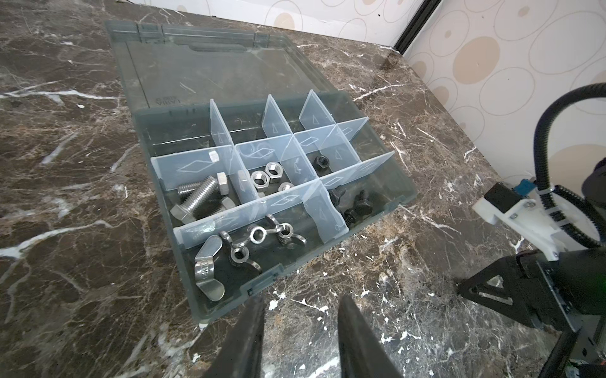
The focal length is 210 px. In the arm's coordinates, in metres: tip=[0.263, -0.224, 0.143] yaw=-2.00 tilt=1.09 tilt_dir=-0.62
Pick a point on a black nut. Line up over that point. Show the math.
Black nut: at (320, 164)
Where the gripper would land: (251, 323)
Offset right in the image ~ 0.078 m
Offset up in the image ~ 0.194 m
Image right, in the arm's axes = (cos(yaw), sin(yaw)) = (cos(-2.00), sin(-2.00)) = (-0.416, -0.909)
Image up, in the arm's axes = (-sin(yaw), cos(yaw)) = (0.909, -0.416)
Move = offset right * image right + offset up * image up = 0.078 * (-0.416, -0.909) + 0.194 * (0.909, -0.416) = (0.144, -0.152) m
Target = tip + move = (0.263, -0.224) + (0.144, -0.152) = (0.407, -0.376) m
Distance to move = sqrt(0.144**2 + (-0.152)**2) = 0.209 m
Already lined up (within 0.02 m)? 0.209 >= 0.02, so no
